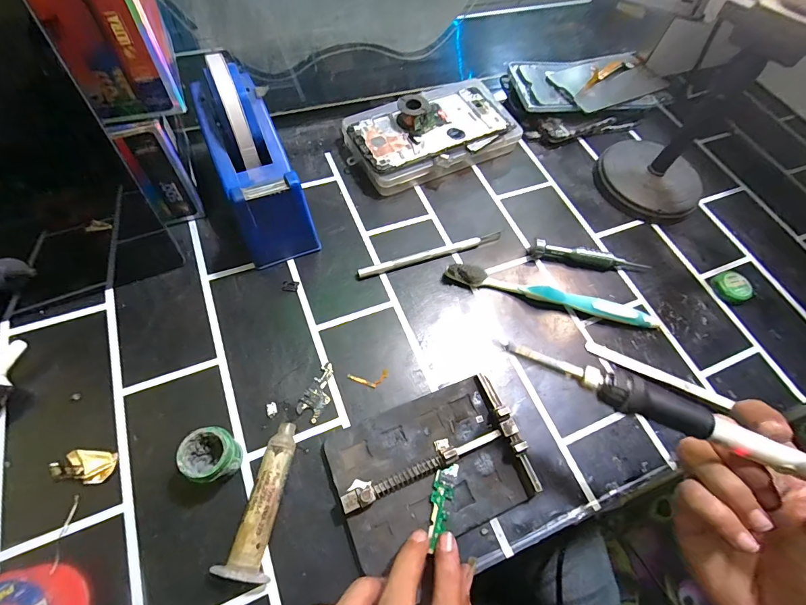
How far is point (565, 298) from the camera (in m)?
0.324
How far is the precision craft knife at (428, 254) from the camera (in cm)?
34.9
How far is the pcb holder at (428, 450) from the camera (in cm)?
25.8
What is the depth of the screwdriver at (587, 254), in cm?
35.5
